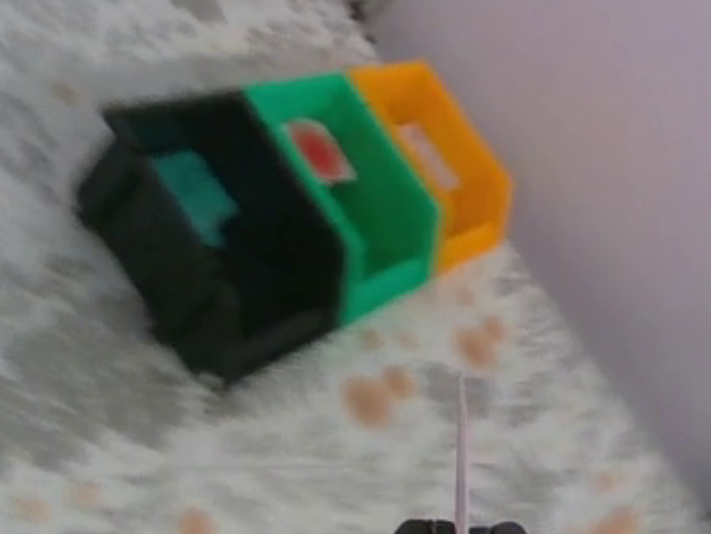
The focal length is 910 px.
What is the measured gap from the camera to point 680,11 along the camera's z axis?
812 millimetres

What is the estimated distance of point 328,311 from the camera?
0.63 metres

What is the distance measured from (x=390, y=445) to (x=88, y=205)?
0.868ft

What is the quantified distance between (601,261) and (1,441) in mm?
624

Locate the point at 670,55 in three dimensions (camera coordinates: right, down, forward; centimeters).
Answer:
(30.0, -20.1, 82.7)

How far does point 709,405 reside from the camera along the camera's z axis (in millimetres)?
892

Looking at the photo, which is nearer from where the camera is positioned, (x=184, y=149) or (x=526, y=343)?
(x=184, y=149)

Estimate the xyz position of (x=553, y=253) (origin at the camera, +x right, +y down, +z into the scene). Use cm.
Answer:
(21.4, -1.5, 95.3)

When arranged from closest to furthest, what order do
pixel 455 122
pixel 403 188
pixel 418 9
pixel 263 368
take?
pixel 263 368
pixel 403 188
pixel 455 122
pixel 418 9

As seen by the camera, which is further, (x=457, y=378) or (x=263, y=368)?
(x=457, y=378)

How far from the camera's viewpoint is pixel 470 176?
81.5 cm

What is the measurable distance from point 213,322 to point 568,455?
1.229ft

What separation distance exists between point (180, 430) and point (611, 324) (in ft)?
1.74

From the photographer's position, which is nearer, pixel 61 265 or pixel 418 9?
pixel 61 265

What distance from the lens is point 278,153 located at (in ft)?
2.05

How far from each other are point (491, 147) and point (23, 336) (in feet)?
1.88

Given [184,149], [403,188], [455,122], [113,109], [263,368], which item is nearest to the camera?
[113,109]

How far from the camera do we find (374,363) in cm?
68.8

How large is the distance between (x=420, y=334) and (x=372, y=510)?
17.0 centimetres

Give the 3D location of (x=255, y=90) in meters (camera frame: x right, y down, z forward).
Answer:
(-0.069, -0.125, 0.648)

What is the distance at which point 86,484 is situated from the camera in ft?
1.66

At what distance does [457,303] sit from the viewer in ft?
2.60

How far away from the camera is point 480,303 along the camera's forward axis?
2.662 feet
